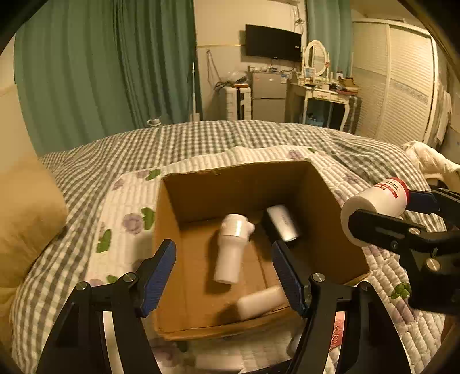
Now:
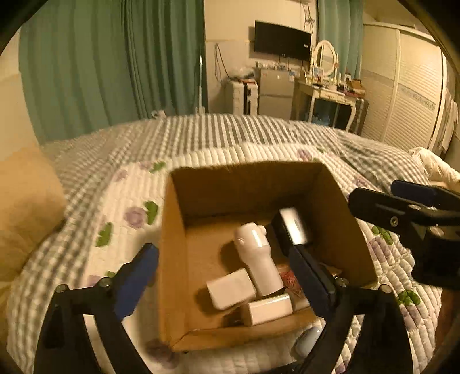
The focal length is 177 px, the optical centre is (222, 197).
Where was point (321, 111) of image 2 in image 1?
[315, 111]
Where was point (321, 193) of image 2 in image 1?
[310, 192]
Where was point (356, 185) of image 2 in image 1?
[348, 182]
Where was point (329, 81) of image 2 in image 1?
[321, 81]
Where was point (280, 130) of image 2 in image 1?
[271, 132]
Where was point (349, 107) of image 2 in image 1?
[343, 106]
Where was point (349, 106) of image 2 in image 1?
[343, 105]
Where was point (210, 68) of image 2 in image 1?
[203, 74]
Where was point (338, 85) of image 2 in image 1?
[331, 84]
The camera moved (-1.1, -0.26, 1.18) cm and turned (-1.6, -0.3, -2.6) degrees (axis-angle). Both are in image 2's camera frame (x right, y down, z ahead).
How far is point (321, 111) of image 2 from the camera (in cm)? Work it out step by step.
Match in image 1: (315, 111)
Lens distortion: too large to triangulate
Estimated depth ≈ 193.9 cm
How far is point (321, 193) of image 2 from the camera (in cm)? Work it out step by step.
Match in image 1: (310, 192)
Lens distortion: too large to triangulate
Estimated depth ≈ 24.0 cm
